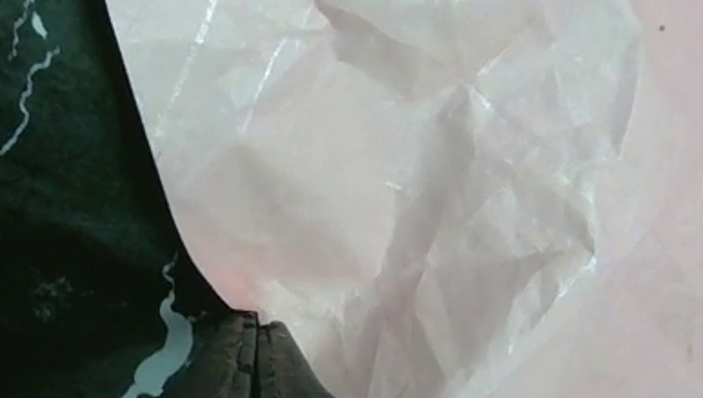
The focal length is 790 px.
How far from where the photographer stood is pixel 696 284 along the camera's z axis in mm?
199

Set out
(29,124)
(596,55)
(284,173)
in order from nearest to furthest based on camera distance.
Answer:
(29,124) < (284,173) < (596,55)

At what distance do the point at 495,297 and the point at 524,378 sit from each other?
0.024 meters

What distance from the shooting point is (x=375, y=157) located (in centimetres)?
15.0

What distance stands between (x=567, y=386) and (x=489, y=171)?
60 mm

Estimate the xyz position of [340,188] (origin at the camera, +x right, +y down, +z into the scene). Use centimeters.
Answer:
(-0.2, -0.2, 14.8)

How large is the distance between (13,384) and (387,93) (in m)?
0.087

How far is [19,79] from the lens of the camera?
0.118 meters

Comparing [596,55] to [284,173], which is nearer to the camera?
[284,173]

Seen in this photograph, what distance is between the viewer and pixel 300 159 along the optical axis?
0.142 m

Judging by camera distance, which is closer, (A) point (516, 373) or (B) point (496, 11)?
(B) point (496, 11)

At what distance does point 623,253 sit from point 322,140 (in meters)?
0.079

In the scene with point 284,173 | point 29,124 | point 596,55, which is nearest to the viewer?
point 29,124

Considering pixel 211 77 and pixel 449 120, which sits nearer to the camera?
pixel 211 77

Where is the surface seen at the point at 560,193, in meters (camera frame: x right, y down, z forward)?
(0.043, -0.001, 0.168)

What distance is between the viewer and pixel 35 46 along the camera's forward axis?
0.117 meters

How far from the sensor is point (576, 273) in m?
0.176

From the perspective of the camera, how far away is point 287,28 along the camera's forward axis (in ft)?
0.443

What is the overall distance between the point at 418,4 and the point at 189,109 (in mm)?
45

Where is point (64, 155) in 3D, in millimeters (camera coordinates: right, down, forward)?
(-47, -7, 126)

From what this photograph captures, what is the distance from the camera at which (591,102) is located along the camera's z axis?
0.166 metres

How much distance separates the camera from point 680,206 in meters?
0.188

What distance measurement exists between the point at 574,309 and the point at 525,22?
0.065 meters
